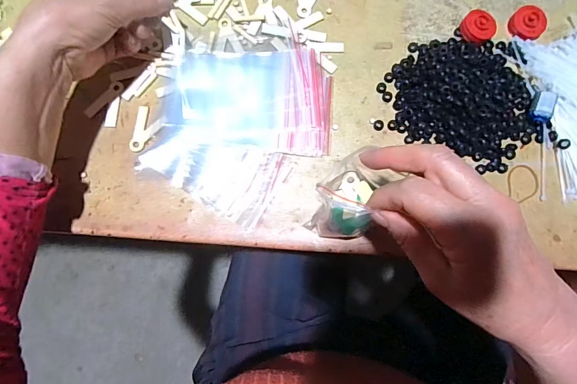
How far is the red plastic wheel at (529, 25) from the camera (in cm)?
35.4
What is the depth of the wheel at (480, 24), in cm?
35.3
